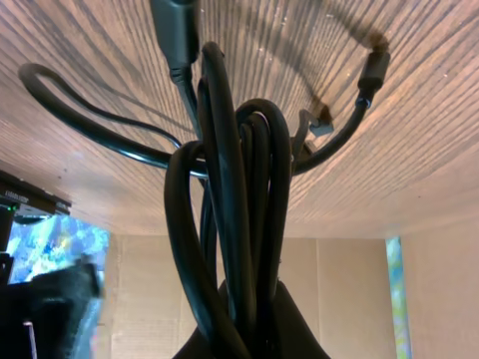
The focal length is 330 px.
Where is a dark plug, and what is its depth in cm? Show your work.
Pixel: (377, 64)
Edges: (363, 100), (383, 51)
Apparent span = sqrt((383 - 363)^2 + (100 - 51)^2) = 53 px
Actual span: about 2.7 cm
Distance = focal length * actual span / apparent span = 330 * 2.7 / 53 = 16.8 cm
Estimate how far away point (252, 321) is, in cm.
7.5
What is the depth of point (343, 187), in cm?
42.0
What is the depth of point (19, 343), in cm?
16.5
